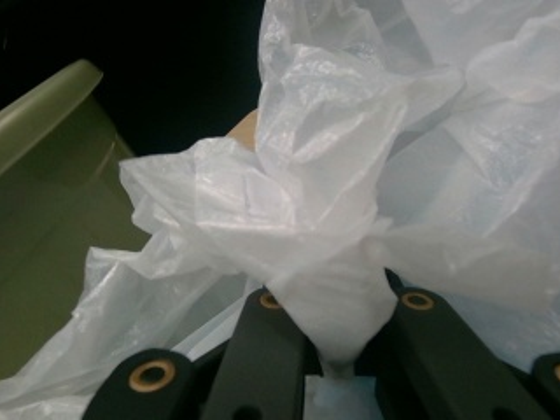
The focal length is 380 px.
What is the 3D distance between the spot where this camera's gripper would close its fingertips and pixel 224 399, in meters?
0.065

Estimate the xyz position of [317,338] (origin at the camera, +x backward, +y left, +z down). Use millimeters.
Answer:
(-70, -7, 24)

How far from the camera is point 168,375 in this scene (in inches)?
2.32

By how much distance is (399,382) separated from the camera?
0.215ft

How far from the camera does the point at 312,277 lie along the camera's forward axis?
0.074 m

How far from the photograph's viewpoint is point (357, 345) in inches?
2.78

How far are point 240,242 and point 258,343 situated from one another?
0.028m

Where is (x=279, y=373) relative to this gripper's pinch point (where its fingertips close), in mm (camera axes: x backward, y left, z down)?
(55, 10, 18)

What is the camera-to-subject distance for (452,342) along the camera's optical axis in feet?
0.204

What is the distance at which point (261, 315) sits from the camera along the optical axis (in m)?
0.074

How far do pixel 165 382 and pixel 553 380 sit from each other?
0.057m

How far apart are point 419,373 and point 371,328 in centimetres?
1.4

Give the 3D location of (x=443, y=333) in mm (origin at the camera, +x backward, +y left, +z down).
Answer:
(-64, -28, 21)

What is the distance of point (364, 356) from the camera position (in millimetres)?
77

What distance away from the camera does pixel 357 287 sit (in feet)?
0.241

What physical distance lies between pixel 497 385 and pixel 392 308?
23mm

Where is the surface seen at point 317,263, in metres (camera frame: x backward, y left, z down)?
(-0.075, -0.007, 0.011)

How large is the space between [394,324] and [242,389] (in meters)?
0.031

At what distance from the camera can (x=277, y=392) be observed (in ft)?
0.175
